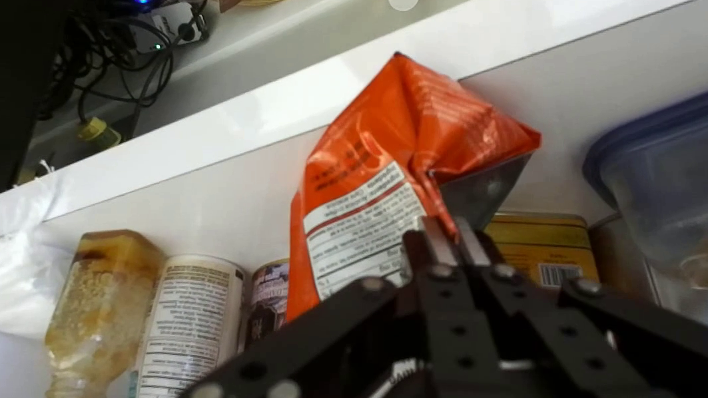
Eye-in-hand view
**Compute the depth of the plastic container at x=691, y=192 in camera coordinates.**
About 177 mm.

**Tell me how far into the scene the bottom shelf at x=258, y=112 sits, measured from the camera.**
230 mm from the camera.

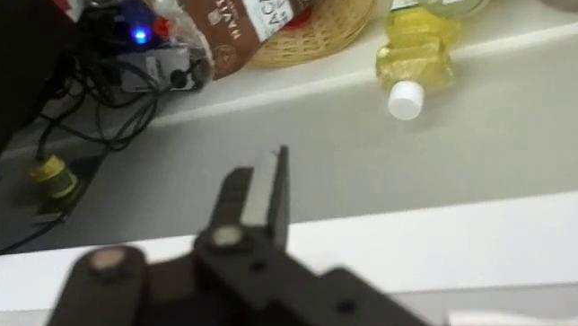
**Compute the depth of the bottom shelf at x=467, y=243 in camera coordinates.**
About 259 mm.

**Tell me how far into the scene the spot at x=558, y=53 sits, measured from the camera.**
594 mm from the camera.

